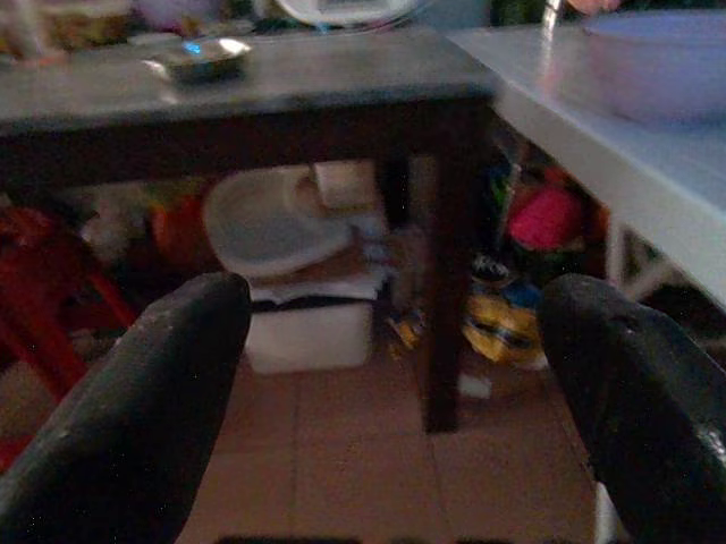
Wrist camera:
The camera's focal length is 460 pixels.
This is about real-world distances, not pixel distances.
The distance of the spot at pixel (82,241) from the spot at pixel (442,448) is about 80 cm.
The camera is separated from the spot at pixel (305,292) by 93 cm.
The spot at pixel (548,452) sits 89 cm from the camera.
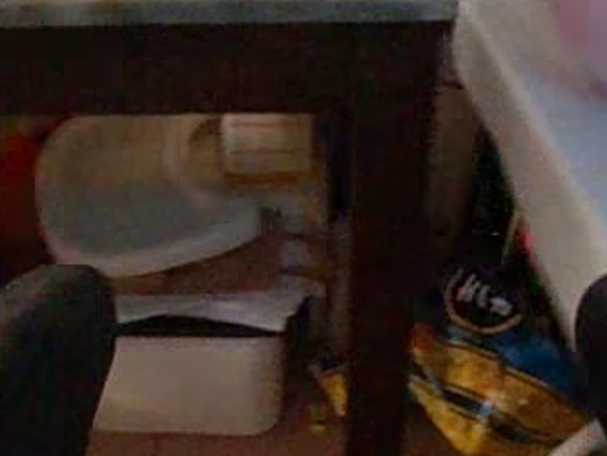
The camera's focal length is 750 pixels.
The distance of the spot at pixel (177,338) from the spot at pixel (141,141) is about 38 cm.
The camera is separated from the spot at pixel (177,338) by 92 cm.
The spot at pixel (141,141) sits 117 cm from the camera.
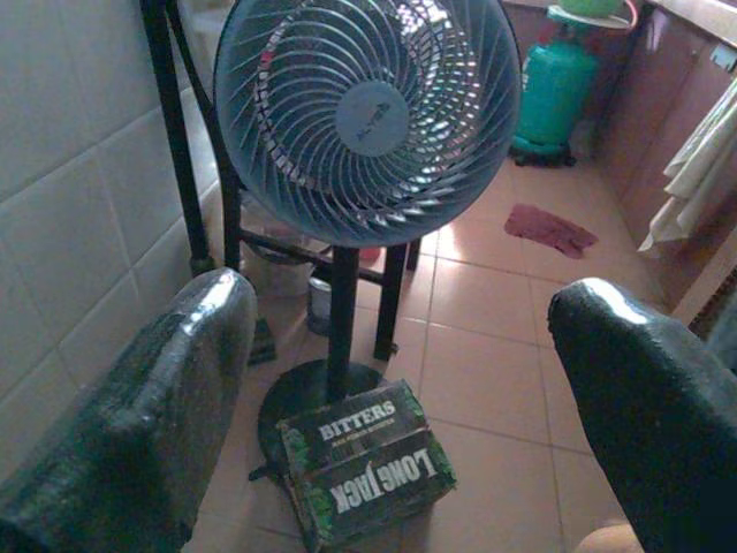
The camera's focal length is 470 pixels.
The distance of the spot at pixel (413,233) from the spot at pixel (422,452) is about 42 cm.
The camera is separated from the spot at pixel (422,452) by 70 cm.
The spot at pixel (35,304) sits 59 cm from the camera.
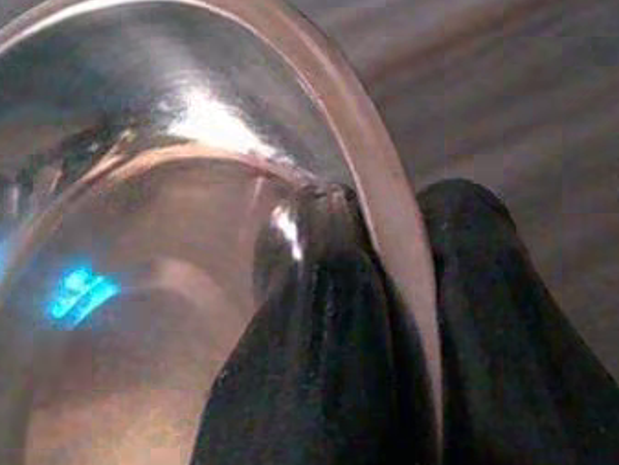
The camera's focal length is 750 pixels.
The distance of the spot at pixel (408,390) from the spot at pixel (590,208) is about 7 cm.
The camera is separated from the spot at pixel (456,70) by 16 cm.
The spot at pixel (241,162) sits 14 cm from the camera.
